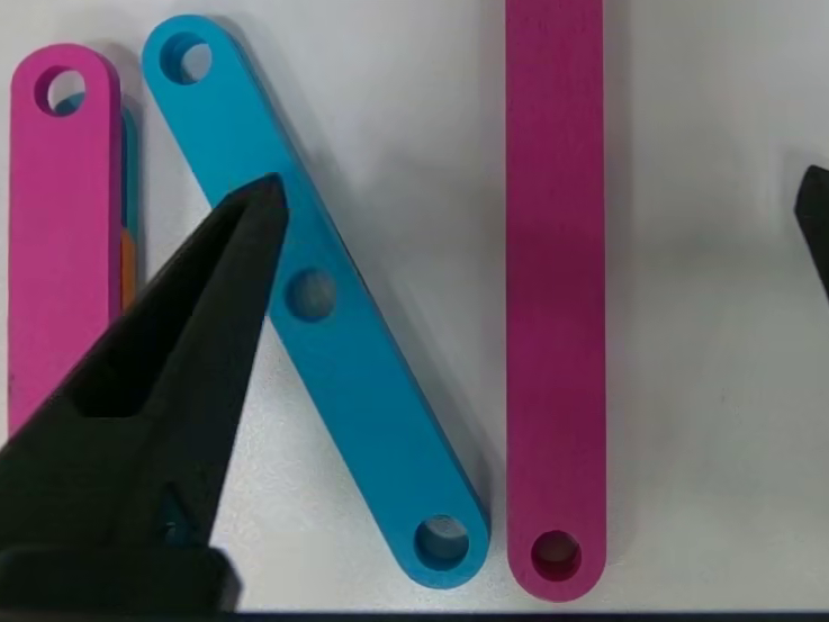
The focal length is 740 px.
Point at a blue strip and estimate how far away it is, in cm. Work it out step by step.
Position in the image: (407, 474)
Endpoints: (169, 20), (464, 582)
Apparent span = sqrt((464 - 169)^2 + (582 - 20)^2) = 635 px
Physical span ≈ 11.7 cm
Depth = focal length * physical span / apparent span = 740 * 11.7 / 635 = 13.6 cm
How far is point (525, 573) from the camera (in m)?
0.13
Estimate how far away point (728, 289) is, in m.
0.14
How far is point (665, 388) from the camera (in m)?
0.14
